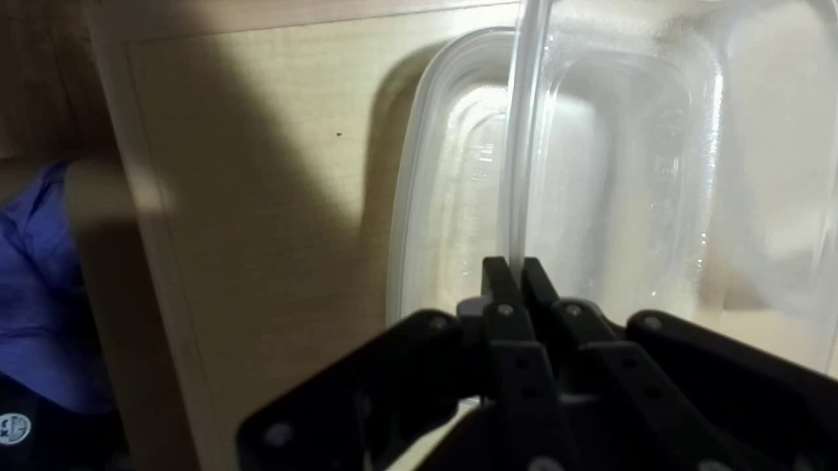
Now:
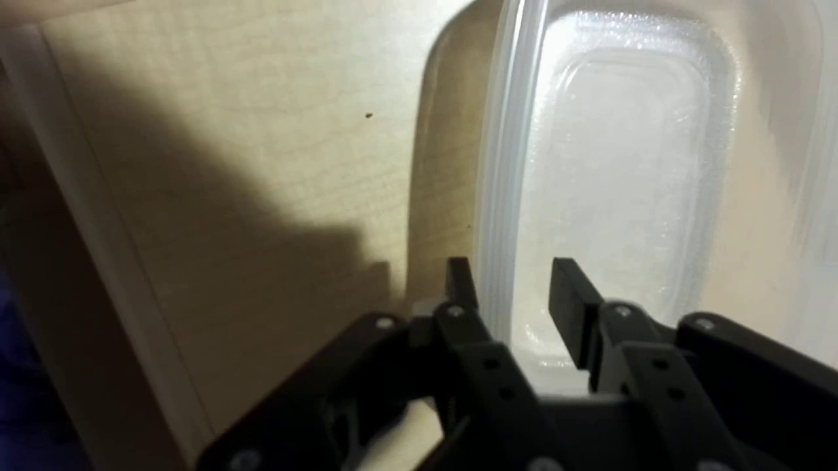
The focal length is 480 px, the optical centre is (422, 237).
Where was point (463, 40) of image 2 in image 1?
[413, 90]
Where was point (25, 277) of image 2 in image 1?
[84, 215]
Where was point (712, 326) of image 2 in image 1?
on the gripper
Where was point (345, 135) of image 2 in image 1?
[320, 146]
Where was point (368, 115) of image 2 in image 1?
[338, 134]
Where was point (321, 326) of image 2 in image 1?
[285, 280]
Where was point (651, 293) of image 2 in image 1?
hidden
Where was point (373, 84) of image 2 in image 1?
[345, 113]
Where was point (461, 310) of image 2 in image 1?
on the gripper
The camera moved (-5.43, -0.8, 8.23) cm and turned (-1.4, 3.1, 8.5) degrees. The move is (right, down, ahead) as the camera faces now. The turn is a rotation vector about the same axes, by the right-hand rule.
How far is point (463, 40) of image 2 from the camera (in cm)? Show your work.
In image 1: (413, 90)
Lens distortion: small
With the camera's turn undone = (413, 90) rotated by (1.4, -3.1, -8.5) degrees = (364, 81)
Disparity in x = 364 - 463 = -99 px
Pixels from centre = 364 - 422 = -58 px
Depth = (focal length · move right - pixels from centre · move ahead) / disparity = (480 · (-5.43) - (-58) · 8.23) / (-99) = (-2606.4 - (-477.34)) / (-99) = -2129.06 / (-99) = 21.5 cm
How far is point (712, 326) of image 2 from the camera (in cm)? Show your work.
In image 1: it moves with the camera, so can't triangulate
Estimated depth ≈ 11.8 cm
